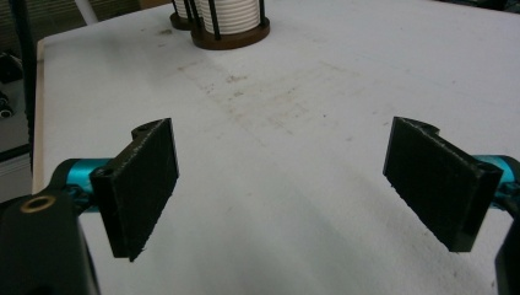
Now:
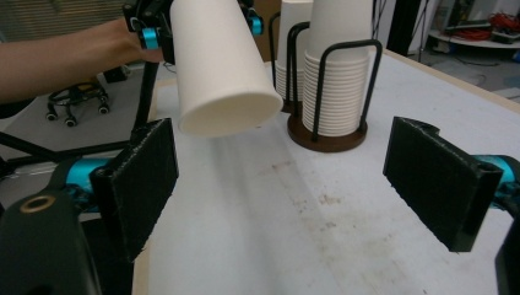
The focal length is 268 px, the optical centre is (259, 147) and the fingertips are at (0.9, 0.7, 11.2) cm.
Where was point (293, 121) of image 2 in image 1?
[197, 31]
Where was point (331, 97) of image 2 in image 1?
out of view
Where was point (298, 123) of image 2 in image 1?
[202, 31]
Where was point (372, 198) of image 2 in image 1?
[276, 69]
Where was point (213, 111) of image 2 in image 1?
out of view
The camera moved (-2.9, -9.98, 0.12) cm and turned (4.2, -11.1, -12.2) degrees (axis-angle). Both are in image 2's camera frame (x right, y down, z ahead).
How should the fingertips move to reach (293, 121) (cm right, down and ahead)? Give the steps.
Same point in image 1: (197, 31)
Lens distortion: small
With the camera's turn undone = (197, 31) rotated by (-4.2, 11.1, 12.2) degrees = (273, 51)
Disparity in y = 51 - 121 = -70 px
Pixels from centre = 51 - 147 = -96 px
Depth = (focal length * move down - pixels from centre * move ahead) / disparity = (268 * (-9.98) - (-96) * 0.12) / (-70) = (-2674.64 - (-11.52)) / (-70) = -2663.12 / (-70) = 38.0 cm
Right of the camera = (x - centre x) * depth / focal length = (293 - 259) * 38.0 / 268 = 4.8 cm
Down from the camera = (y - centre y) * depth / focal length = (121 - 147) * 38.0 / 268 = -3.7 cm
From the fingertips = (right, down, depth) - fingertips = (4.8, -3.7, 38.0) - (0.9, 0.7, 11.2) = (3.9, -4.4, 26.8) cm
If I closed now, would that point be between the fingertips? no
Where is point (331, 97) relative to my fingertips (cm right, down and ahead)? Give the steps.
Same point in image 1: out of view, so can't triangulate
Depth by eye: about 30.6 cm
Right of the camera = (x - centre x) * depth / focal length = (331 - 259) * 30.6 / 268 = 8.2 cm
Down from the camera = (y - centre y) * depth / focal length = (97 - 147) * 30.6 / 268 = -5.7 cm
From the fingertips = (right, down, depth) - fingertips = (8.2, -5.7, 30.6) - (0.9, 0.7, 11.2) = (7.3, -6.4, 19.4) cm
If I closed now, would that point be between the fingertips? no
